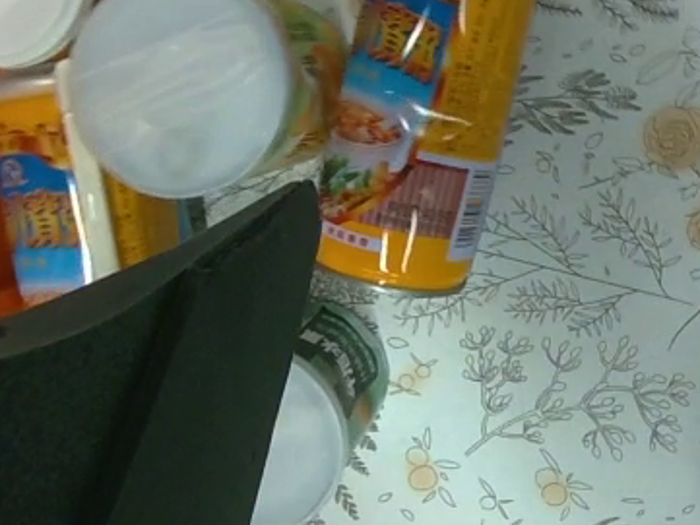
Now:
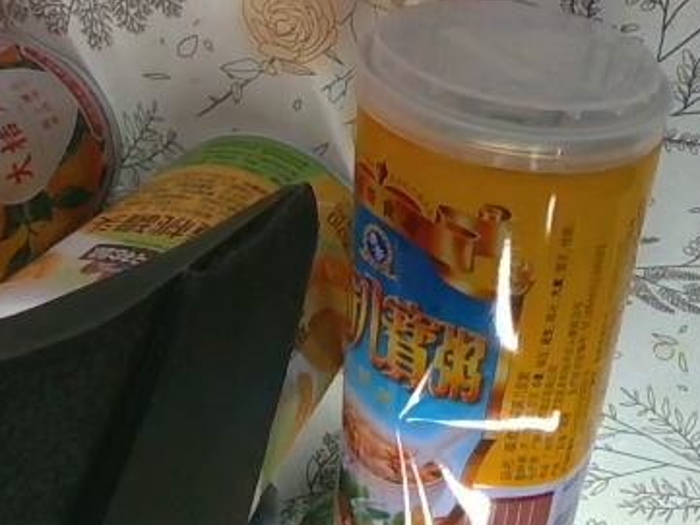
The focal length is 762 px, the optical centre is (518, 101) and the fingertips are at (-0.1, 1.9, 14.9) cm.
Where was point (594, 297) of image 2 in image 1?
[504, 17]
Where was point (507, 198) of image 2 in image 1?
out of view
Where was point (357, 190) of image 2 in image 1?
out of view
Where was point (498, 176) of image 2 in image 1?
out of view
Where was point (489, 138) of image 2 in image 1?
out of view
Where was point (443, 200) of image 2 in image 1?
out of view
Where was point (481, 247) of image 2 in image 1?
out of view
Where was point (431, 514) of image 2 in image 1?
[389, 169]
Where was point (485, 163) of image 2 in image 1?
out of view
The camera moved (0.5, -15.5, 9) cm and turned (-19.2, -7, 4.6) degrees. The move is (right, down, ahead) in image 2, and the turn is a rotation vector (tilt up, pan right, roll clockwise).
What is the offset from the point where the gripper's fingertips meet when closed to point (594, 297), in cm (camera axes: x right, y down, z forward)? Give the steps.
In image 1: (504, 17)
Lens distortion: small
Without the rotation = (504, 17) rotated by (19.2, 7, -4.6) degrees = (583, -266)
Parallax in y = -266 − 297 = -563 px
Pixels from centre = -266 − 101 = -367 px
Depth = (focal length × move down − pixels from centre × move ahead) ÷ parallax = (762 × (-15.5) − (-367) × 9) ÷ (-563) = (-11811 − (-3303)) ÷ (-563) = -8508 ÷ (-563) = 15.1 cm
Right of the camera = (x − centre x) × depth ÷ focal length = (594 − 518) × 15.1 ÷ 762 = 1.5 cm
Down from the camera = (y − centre y) × depth ÷ focal length = (297 − 101) × 15.1 ÷ 762 = 3.9 cm
From the fingertips = (right, down, depth) − fingertips = (1.5, 3.9, 15.1) − (-0.1, 1.9, 14.9) = (1.6, 2.0, 0.2) cm
If I closed now, would that point be between the fingertips? maybe
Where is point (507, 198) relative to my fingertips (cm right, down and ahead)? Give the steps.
In image 1: out of view, so can't triangulate
Depth by eye ≈ 13.5 cm
Right of the camera = (x − centre x) × depth ÷ focal length = (507 − 518) × 13.5 ÷ 762 = -0.2 cm
Down from the camera = (y − centre y) × depth ÷ focal length = (198 − 101) × 13.5 ÷ 762 = 1.7 cm
From the fingertips = (right, down, depth) − fingertips = (-0.2, 1.7, 13.5) − (-0.1, 1.9, 14.9) = (-0.1, -0.2, -1.4) cm
If I closed now, would that point be between the fingertips? maybe
